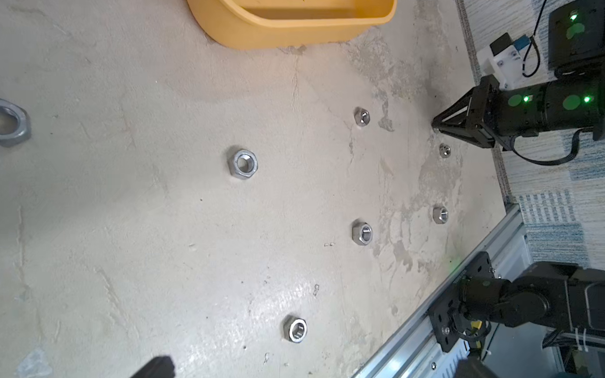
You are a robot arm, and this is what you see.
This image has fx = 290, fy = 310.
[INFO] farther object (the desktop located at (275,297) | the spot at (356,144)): the spot at (356,144)
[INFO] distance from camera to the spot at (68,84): 22.1 centimetres
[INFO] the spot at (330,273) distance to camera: 32.6 centimetres
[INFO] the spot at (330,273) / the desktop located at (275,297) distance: 7.2 centimetres
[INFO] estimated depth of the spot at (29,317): 19.1 centimetres
